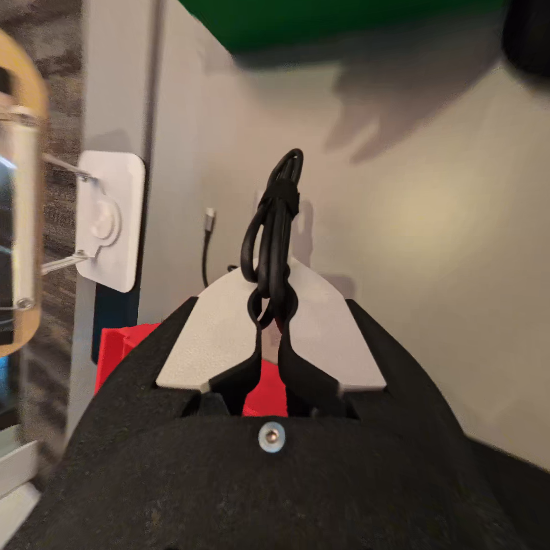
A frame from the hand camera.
1. I want to know how far the point at x=278, y=400 is from the point at x=355, y=374. In inches, please. Round it.
7 inches
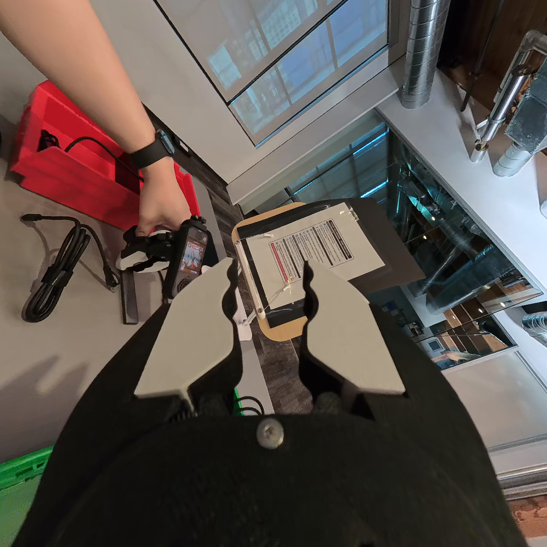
2. I want to know how far the point at x=336, y=277 is from the point at x=288, y=349. In inches, please. Round it.
111 inches
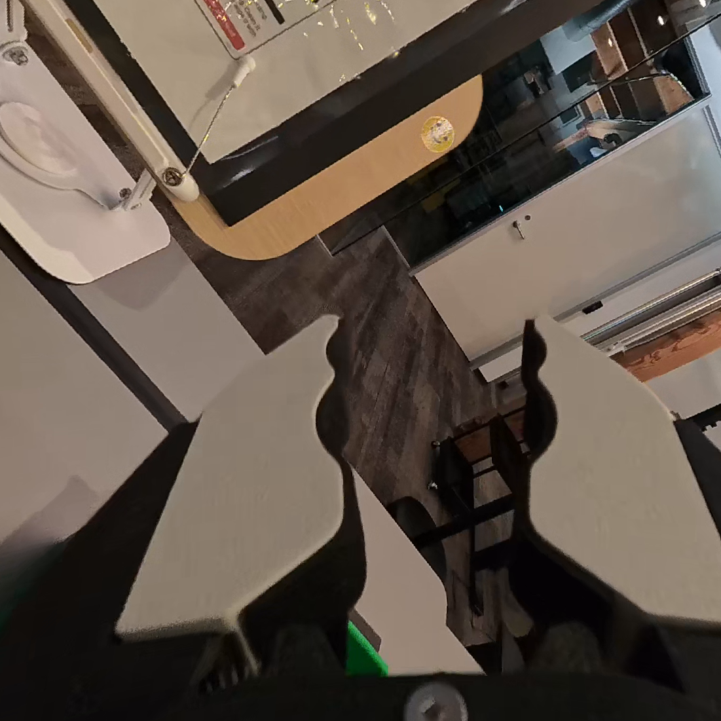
3. I want to know how far the point at x=93, y=164 is from the point at x=63, y=441. In inches, please. Round it.
11 inches
